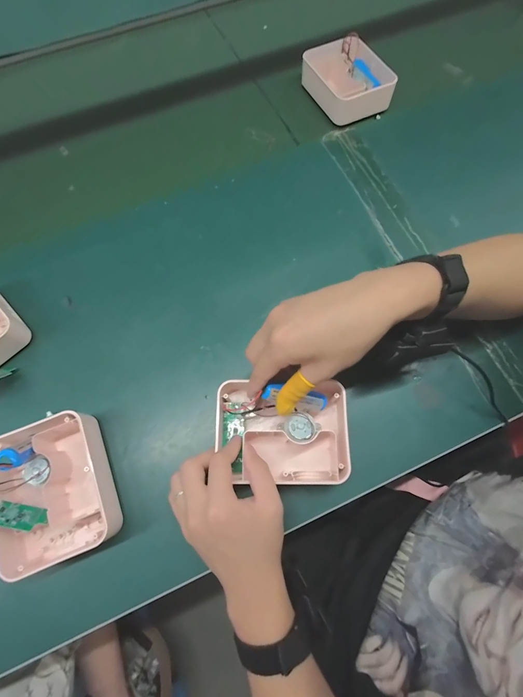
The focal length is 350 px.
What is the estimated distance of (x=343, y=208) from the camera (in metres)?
0.458

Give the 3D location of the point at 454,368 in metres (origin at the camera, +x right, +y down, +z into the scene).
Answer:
(0.225, 0.023, 0.402)

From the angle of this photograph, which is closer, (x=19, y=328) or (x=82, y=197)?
(x=19, y=328)

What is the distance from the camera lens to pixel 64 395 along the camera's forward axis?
0.384 m

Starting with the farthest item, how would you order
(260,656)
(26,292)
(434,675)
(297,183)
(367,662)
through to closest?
(297,183) > (26,292) > (367,662) > (434,675) > (260,656)

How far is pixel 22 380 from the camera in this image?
39.4 centimetres

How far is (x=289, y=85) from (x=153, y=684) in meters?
1.113

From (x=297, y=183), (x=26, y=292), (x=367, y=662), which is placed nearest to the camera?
(x=367, y=662)

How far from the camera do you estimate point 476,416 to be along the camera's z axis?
378mm

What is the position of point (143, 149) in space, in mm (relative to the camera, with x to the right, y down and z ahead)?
(-167, -282, 490)

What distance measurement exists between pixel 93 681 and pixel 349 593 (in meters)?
0.503

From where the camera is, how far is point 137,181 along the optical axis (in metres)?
0.480

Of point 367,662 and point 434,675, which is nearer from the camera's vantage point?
point 434,675

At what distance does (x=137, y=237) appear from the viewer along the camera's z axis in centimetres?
44.9

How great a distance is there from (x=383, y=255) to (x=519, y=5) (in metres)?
0.572

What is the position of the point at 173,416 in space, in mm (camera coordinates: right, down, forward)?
(-97, 75, 382)

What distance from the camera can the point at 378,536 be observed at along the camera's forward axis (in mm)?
457

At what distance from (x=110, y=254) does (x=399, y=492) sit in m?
0.493

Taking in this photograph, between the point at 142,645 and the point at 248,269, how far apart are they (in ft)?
2.720

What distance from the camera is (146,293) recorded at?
16.69 inches

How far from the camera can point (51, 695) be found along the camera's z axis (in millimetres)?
470

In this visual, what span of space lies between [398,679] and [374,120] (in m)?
0.690

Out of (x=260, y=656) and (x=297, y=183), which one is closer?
(x=260, y=656)
